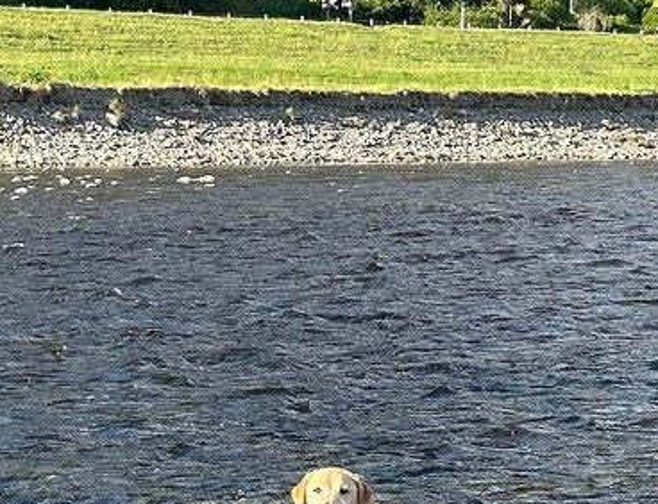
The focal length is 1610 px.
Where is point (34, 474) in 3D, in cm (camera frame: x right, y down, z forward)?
(-219, 166, 1201)

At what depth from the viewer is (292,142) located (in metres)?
43.3

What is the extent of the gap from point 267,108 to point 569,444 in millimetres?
34527

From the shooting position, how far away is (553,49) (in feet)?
228

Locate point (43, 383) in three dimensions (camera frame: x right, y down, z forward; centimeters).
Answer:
(-269, 124, 1524)

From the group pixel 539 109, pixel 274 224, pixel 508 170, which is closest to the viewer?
pixel 274 224

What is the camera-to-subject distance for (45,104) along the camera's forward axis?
143 ft

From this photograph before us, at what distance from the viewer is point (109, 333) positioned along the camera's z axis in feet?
59.2

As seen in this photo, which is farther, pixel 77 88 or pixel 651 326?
pixel 77 88

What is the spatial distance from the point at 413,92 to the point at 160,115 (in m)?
9.62

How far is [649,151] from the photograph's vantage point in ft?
153

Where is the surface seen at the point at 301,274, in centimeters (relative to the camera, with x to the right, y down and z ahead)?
(-39, 32, 2306)

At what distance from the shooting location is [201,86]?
1831 inches

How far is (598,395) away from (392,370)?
2.27 meters

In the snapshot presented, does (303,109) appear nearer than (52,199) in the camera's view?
No

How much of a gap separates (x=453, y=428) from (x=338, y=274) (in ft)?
31.5

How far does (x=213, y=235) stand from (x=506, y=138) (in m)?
21.1

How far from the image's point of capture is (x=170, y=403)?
14559 millimetres

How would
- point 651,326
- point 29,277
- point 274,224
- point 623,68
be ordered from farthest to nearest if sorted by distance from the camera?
point 623,68 → point 274,224 → point 29,277 → point 651,326

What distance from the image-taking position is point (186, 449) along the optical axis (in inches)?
506

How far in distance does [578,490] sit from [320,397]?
3842 millimetres

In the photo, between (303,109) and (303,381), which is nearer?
(303,381)

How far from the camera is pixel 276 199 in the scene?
32921 mm
